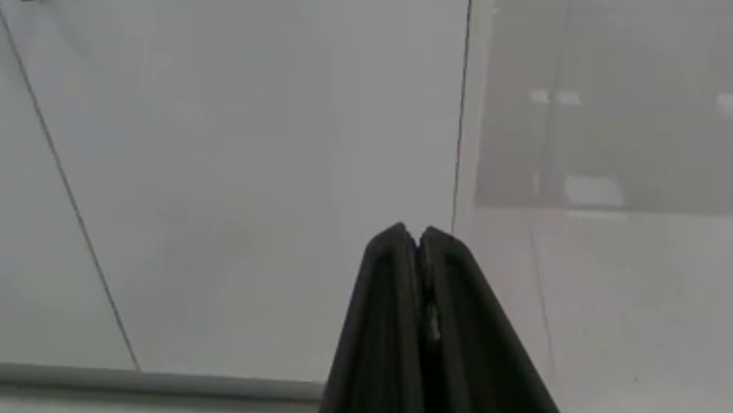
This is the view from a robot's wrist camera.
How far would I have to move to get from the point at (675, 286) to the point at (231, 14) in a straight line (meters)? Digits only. 0.84
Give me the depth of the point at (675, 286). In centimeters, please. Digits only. 103
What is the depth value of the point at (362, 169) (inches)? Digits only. 24
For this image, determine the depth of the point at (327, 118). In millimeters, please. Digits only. 574
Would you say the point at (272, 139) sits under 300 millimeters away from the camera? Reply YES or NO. NO.
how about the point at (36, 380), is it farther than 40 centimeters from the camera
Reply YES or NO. YES.
